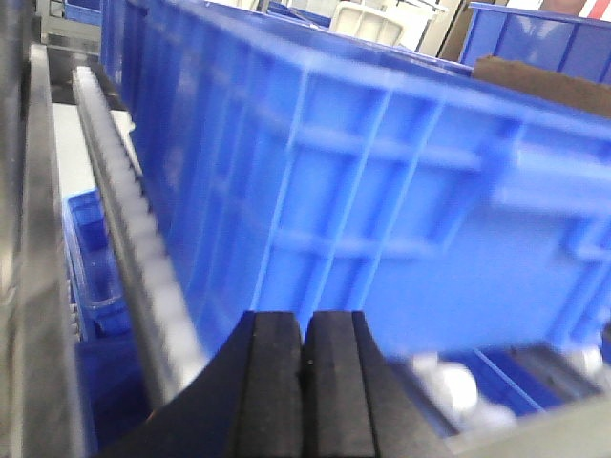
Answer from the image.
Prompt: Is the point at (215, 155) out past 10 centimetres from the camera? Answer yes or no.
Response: Yes

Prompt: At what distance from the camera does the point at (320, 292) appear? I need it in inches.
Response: Approx. 8.9 inches

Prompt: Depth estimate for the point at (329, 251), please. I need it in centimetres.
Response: Approx. 21.4 centimetres

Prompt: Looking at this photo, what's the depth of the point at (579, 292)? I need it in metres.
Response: Approx. 0.334 metres

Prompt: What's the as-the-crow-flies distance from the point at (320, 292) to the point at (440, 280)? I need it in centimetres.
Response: Approx. 8.1 centimetres

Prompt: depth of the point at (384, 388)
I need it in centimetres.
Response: Approx. 8.2 centimetres

